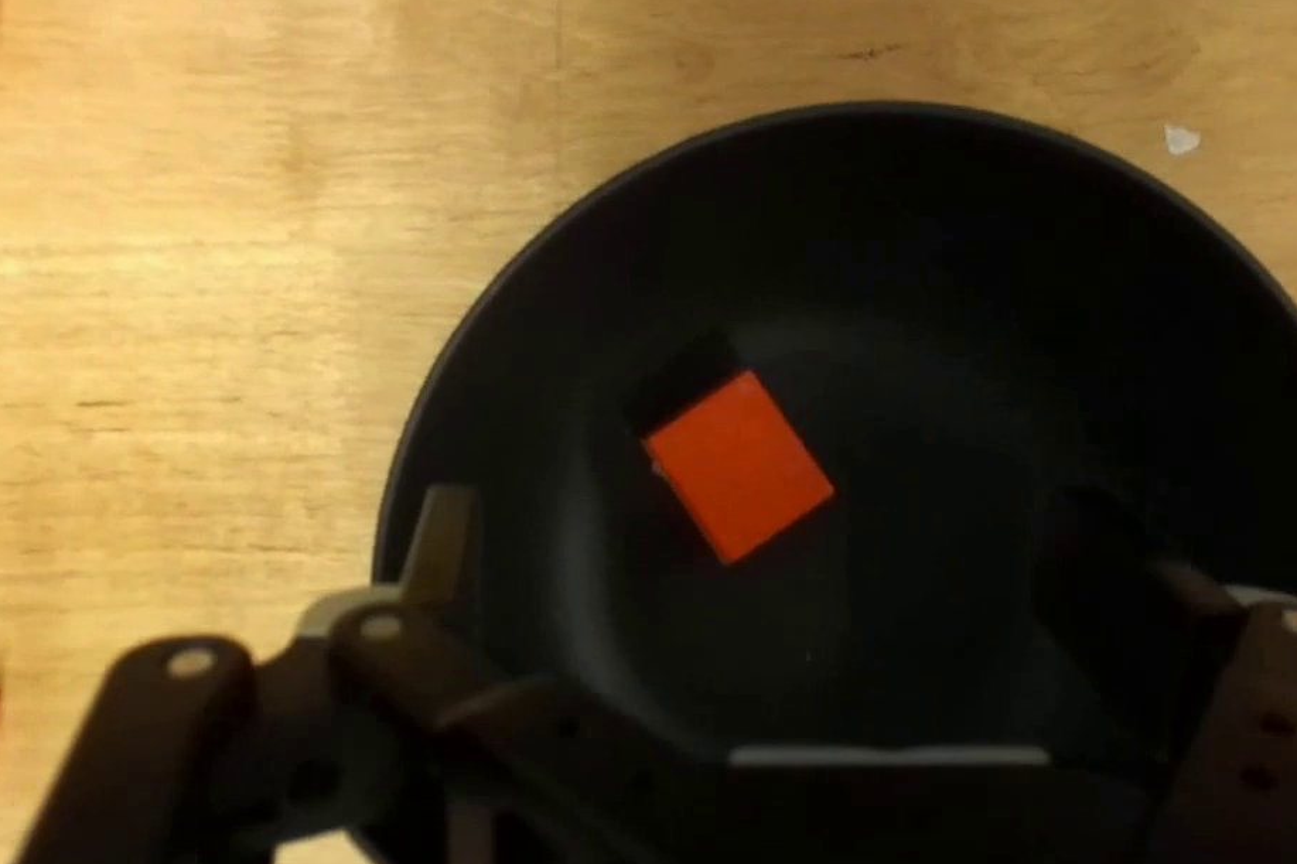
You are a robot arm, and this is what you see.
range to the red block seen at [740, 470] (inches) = 9
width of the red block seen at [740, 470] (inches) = 1
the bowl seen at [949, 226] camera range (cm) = 20
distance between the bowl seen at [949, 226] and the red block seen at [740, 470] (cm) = 6
